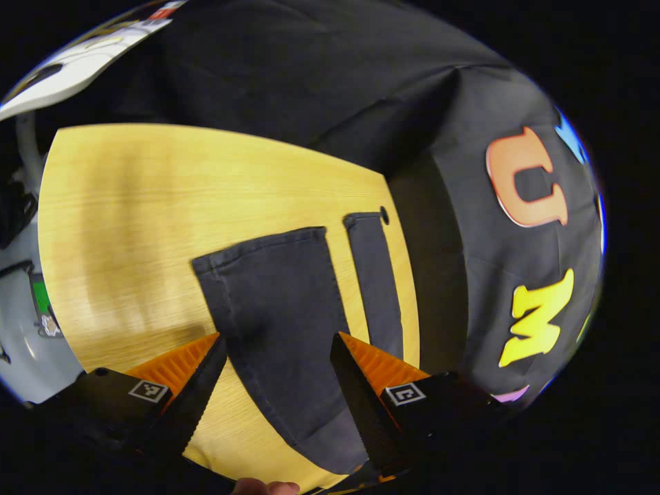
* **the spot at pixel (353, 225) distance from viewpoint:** 0.397 m
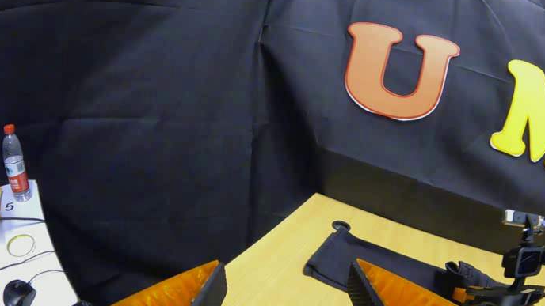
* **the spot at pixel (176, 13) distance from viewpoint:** 0.536 m
